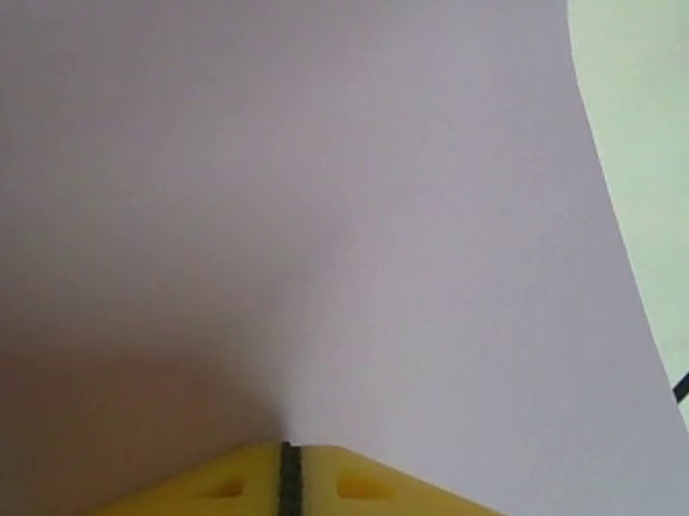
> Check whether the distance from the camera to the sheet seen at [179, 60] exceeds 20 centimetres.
no
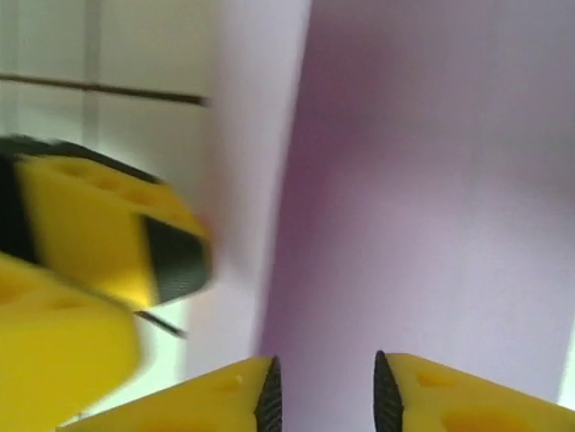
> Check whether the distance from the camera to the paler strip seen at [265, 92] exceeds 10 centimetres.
yes
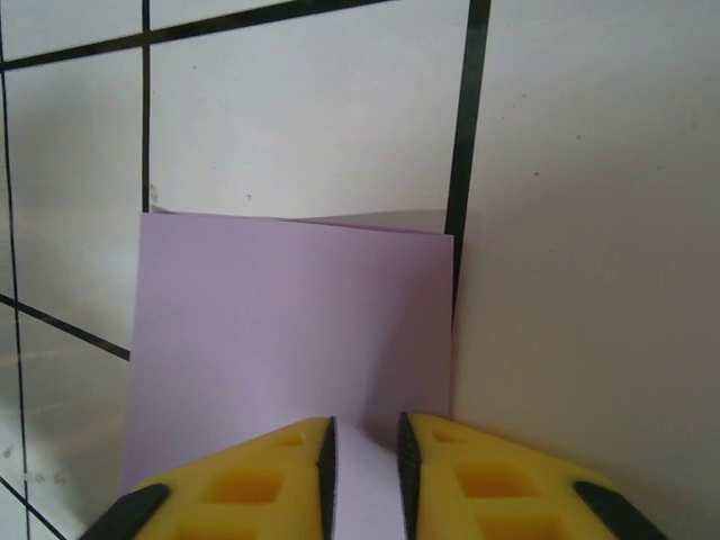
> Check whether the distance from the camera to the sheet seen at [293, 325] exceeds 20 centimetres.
no
